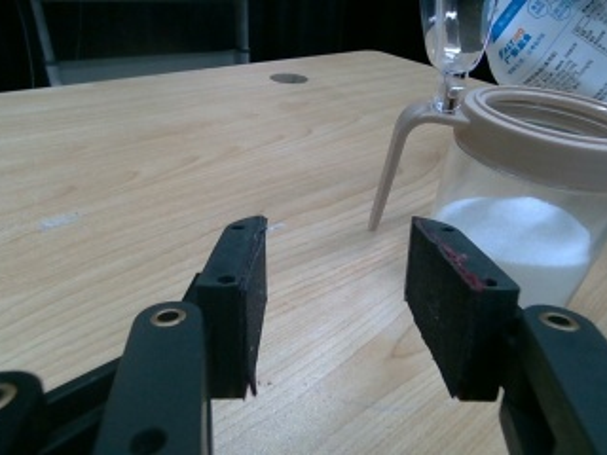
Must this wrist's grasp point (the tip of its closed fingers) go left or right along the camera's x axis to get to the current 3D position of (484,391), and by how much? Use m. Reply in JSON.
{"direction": "right", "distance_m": 0.025}

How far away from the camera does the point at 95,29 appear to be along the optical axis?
1.432m

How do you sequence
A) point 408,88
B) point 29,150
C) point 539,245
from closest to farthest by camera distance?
point 539,245 → point 29,150 → point 408,88

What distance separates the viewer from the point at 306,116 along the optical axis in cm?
41.9

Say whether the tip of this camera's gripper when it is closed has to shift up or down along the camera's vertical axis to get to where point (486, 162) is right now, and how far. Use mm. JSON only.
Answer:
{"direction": "up", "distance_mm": 35}

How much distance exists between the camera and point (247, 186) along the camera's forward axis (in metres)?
0.293

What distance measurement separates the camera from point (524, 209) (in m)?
0.171

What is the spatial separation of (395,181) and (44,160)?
26.5cm

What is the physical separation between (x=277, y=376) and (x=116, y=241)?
0.126 meters

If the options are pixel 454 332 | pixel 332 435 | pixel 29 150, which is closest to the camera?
pixel 454 332

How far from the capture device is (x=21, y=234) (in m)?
0.231

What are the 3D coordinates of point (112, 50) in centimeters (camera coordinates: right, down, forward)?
(-69.7, -64.8, 148.7)

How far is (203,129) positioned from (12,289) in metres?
0.219

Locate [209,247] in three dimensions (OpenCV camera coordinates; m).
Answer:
(-0.053, 0.011, 0.234)

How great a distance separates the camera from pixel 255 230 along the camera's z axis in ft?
0.313

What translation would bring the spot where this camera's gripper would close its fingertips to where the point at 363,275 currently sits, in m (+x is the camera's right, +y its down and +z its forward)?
(0.024, 0.018, 0.109)

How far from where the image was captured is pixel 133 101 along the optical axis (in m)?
0.421

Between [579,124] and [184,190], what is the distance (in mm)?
231

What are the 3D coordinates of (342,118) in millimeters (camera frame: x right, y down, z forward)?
(40, -112, 423)

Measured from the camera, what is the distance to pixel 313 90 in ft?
1.621

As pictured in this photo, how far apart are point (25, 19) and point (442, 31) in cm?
160.9

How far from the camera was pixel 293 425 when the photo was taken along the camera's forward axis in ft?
0.497

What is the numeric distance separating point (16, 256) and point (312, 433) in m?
0.179

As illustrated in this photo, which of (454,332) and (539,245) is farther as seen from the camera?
(539,245)

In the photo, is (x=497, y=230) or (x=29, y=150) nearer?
(x=497, y=230)

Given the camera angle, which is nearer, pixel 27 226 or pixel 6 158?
pixel 27 226

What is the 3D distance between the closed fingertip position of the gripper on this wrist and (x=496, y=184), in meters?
0.097
